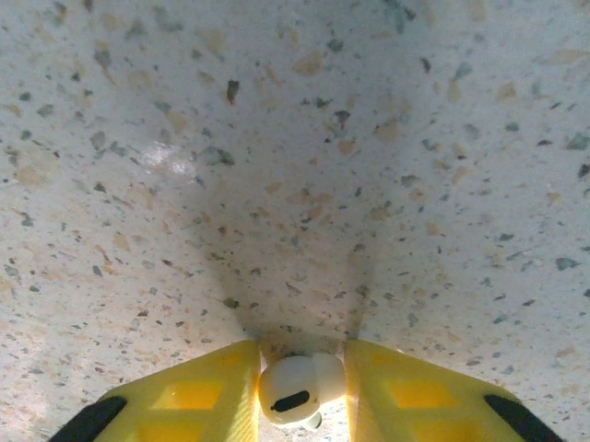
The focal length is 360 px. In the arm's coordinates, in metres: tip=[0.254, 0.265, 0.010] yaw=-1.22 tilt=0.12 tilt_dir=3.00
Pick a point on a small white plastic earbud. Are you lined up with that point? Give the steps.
Small white plastic earbud: at (298, 384)
Spot straight below the gripper: (301, 358)
Offset right in the picture ≈ -0.001 m
Offset up in the picture ≈ 0.004 m
Picture right, in the arm's axes = (cos(yaw), sin(yaw)) = (cos(-1.22), sin(-1.22)) = (0.344, -0.939)
Picture up, in the arm's axes = (-sin(yaw), cos(yaw)) = (0.939, 0.344)
Move = offset right · picture right + offset up · picture up = -0.001 · (0.344, -0.939) + 0.004 · (0.939, 0.344) = (0.003, 0.002) m
Target = tip + move = (0.254, 0.265) + (0.003, 0.002) = (0.257, 0.267) m
Length of the move = √(0.003² + 0.002²) = 0.004 m
Lined up (within 0.02 m)? 0.004 < 0.02, so yes
